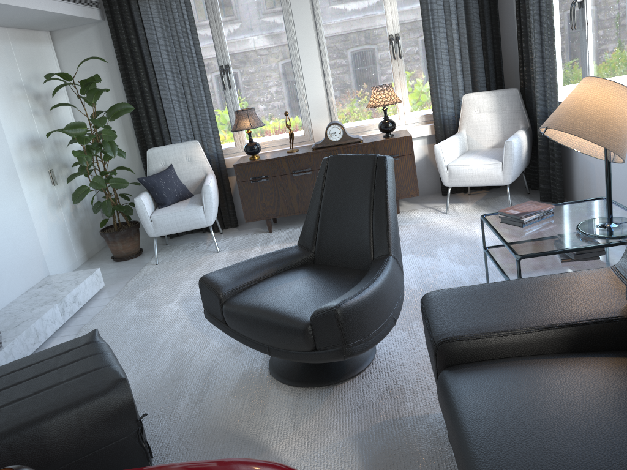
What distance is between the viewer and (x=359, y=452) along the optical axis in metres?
1.77

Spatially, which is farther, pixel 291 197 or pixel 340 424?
pixel 291 197

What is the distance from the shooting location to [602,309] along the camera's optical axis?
5.21ft

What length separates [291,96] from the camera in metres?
4.59

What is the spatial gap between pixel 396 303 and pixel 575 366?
0.78 m

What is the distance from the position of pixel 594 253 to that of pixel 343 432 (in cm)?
131

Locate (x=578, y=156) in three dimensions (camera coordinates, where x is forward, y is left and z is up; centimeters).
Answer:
(362, -177, 38)

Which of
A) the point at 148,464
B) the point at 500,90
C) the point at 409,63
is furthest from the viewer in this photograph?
the point at 409,63

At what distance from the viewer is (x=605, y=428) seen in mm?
1197

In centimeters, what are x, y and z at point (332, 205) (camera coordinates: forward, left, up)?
(251, -9, 3)

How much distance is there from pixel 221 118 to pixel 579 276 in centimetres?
349

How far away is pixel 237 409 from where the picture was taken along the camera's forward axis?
2124mm

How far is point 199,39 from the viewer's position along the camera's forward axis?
4504 mm

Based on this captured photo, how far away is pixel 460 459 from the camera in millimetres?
1239

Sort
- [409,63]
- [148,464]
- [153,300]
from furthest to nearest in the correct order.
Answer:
[409,63] > [153,300] > [148,464]

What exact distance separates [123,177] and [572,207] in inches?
147

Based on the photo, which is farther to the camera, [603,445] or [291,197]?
[291,197]

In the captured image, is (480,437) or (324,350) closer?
(480,437)

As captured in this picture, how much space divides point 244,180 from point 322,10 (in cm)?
152

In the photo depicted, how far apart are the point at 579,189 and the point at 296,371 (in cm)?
250

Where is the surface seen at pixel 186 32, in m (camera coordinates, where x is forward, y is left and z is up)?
(4.36, 1.02, 1.46)

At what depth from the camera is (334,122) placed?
4257 mm

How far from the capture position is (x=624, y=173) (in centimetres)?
301
